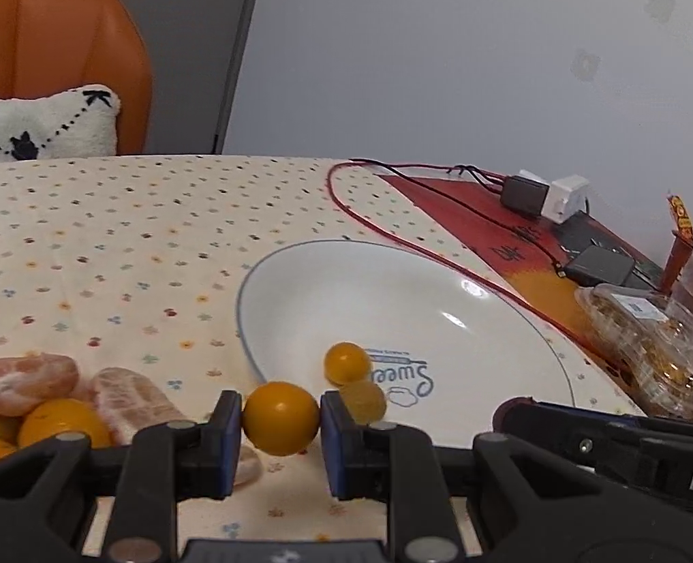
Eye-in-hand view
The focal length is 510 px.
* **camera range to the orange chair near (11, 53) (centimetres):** 65.5
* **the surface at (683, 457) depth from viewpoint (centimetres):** 11.8
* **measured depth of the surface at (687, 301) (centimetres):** 48.0
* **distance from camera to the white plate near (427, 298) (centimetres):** 36.0
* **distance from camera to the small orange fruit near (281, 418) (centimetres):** 13.8
